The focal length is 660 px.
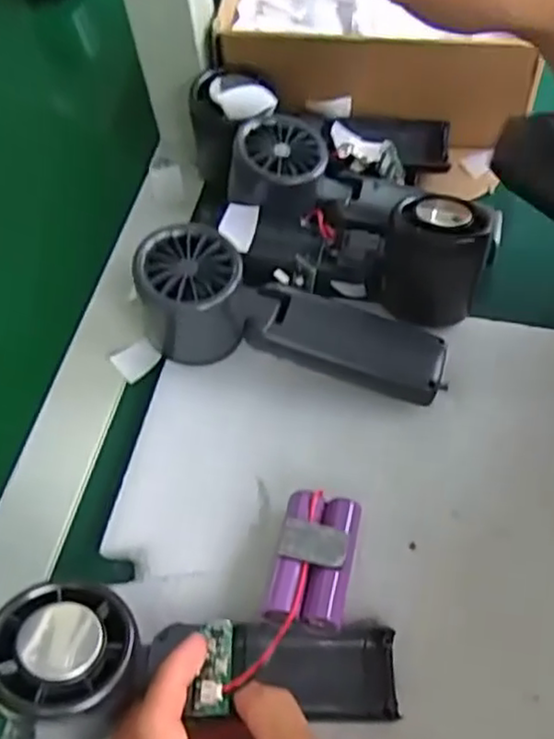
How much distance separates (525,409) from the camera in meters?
0.353

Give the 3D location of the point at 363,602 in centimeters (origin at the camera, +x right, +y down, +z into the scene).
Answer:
(4.3, 11.4, 30.0)

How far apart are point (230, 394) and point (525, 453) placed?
0.160 m

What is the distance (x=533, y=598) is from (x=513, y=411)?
105 millimetres

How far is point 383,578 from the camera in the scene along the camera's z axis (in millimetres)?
306

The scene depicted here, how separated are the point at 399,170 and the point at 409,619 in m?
0.279

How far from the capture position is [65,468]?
1.211 feet

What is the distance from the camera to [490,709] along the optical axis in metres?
0.268

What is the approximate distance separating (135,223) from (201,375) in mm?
144

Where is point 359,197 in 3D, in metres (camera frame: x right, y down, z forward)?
(0.053, -0.097, 0.422)

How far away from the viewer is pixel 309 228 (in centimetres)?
41.5

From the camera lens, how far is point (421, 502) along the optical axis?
324 mm

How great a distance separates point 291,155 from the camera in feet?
1.334

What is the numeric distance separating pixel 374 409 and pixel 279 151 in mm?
162

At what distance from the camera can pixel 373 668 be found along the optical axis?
273 mm

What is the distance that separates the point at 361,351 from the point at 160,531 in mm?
139

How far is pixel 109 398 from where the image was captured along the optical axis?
38.8 centimetres

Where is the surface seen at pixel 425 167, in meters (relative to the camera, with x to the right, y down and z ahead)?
(0.098, -0.120, 0.442)
